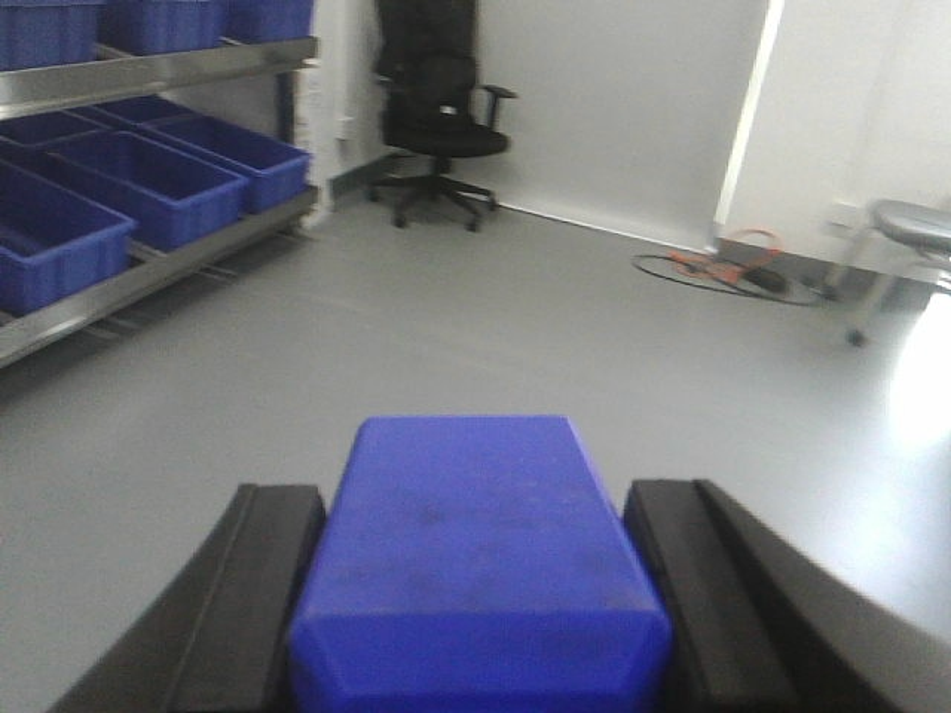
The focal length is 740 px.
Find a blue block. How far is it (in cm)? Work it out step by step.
Pixel: (477, 583)
Endpoints: (314, 564), (642, 564)
Size in the image = 642 - 314 = 328 px
Real size ≈ 4.0 cm
Depth = focal length · real size / size in the image = 740 · 4.0 / 328 = 9.0 cm
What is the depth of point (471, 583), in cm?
8.6
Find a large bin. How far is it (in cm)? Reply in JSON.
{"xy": [48, 259], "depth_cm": 182.2}
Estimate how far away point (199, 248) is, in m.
2.357
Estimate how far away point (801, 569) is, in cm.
8.5
